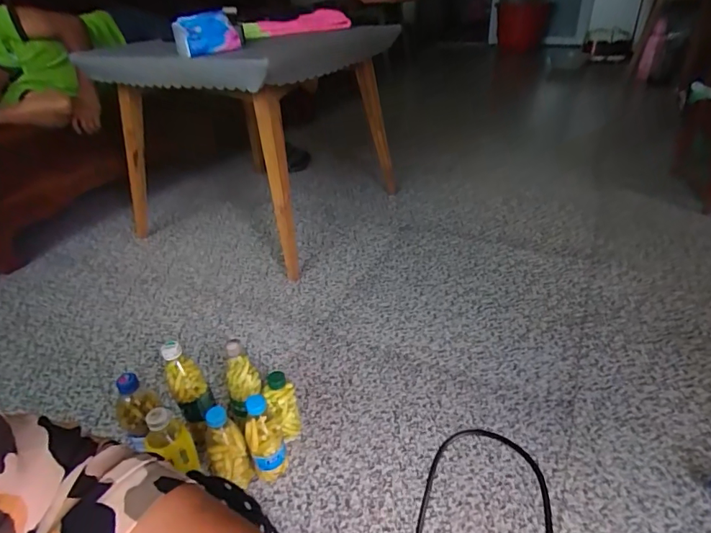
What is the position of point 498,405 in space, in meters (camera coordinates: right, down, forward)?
(0.288, 0.281, 0.920)

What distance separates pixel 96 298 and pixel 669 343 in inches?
59.00

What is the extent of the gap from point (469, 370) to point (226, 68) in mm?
870

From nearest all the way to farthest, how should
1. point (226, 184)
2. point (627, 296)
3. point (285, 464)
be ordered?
point (285, 464) → point (627, 296) → point (226, 184)

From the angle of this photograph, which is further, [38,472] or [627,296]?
[627,296]

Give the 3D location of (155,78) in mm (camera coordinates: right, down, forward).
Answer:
(-509, -478, 1163)

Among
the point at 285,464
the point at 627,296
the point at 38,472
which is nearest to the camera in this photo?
the point at 38,472

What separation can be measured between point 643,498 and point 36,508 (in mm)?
861

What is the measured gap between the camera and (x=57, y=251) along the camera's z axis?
1595 millimetres

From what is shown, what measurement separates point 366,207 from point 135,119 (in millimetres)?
826

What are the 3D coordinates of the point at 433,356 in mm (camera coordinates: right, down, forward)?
(179, 206, 1047)

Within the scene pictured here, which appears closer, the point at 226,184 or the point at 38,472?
the point at 38,472

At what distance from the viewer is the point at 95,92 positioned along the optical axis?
5.189 ft

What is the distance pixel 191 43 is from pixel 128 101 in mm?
442

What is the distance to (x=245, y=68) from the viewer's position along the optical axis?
1.019 meters

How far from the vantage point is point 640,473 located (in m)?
0.787

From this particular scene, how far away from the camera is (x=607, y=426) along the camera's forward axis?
2.852 ft

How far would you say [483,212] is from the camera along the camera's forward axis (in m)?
1.580

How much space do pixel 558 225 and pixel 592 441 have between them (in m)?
0.861

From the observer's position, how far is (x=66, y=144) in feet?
5.130

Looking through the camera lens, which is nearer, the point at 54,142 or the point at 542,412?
the point at 542,412

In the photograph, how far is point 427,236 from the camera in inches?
58.15

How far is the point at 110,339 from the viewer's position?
45.78 inches
